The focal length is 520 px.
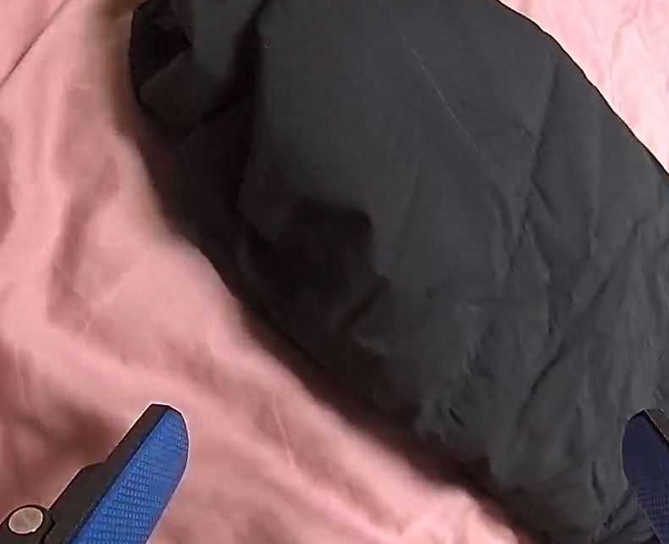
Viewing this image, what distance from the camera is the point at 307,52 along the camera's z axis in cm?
15.0

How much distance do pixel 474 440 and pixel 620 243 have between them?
113 mm

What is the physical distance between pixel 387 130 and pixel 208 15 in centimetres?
6.7

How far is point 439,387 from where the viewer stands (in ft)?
0.541

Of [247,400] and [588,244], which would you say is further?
[588,244]

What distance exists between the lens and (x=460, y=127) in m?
0.164

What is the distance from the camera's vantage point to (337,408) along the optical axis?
0.166m

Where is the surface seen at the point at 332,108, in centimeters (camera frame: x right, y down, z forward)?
(-0.1, -4.8, 15.0)

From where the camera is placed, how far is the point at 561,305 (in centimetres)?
18.4

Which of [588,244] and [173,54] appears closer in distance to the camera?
[173,54]

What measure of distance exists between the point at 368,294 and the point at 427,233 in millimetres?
25

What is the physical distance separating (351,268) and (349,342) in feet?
0.077

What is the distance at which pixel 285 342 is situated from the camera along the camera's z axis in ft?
0.543

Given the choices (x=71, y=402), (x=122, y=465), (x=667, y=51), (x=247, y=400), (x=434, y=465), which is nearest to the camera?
(x=122, y=465)

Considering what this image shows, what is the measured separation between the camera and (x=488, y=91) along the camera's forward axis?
0.175 metres

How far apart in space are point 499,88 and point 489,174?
0.038 m

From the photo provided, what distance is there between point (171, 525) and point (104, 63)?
0.145 m

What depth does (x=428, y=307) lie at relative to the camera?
0.158 metres

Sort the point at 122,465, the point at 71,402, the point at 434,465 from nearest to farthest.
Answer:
the point at 122,465, the point at 71,402, the point at 434,465

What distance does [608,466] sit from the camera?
20.1 centimetres

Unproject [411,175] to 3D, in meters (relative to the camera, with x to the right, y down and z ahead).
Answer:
(0.023, -0.029, 0.153)

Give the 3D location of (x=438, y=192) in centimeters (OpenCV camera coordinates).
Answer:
(3.1, -2.4, 15.6)
